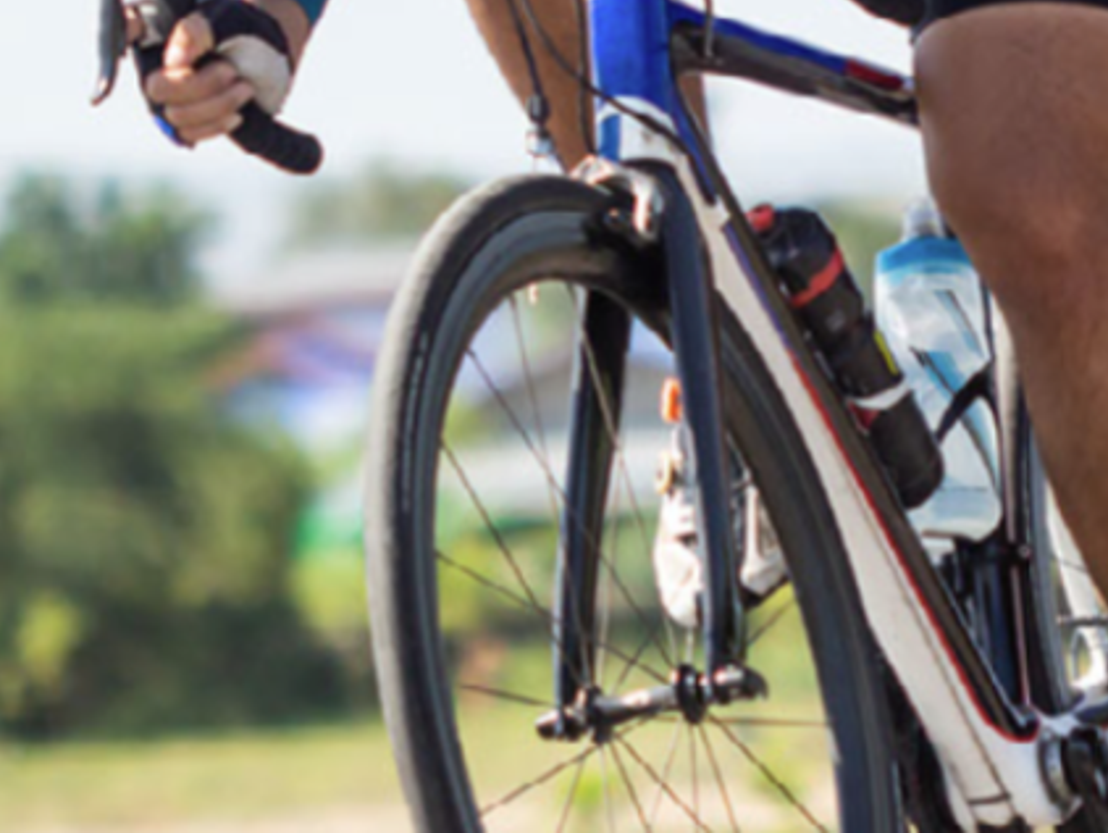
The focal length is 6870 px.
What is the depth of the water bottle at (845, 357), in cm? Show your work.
Edge pixels: (769, 204), (920, 505)
True size ≈ 32.6 cm
Size in pixels = √((920 − 769)² + (505 − 204)²) = 337 px
Distance = focal length × true size / size in pixels = 6870 × 32.6 / 337 = 664.6 cm
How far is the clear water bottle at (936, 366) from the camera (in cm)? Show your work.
Edge pixels: (913, 209), (975, 542)
True size ≈ 36.9 cm
Size in pixels = √((975 − 913)² + (542 − 209)²) = 339 px
Distance = focal length × true size / size in pixels = 6870 × 36.9 / 339 = 747.8 cm
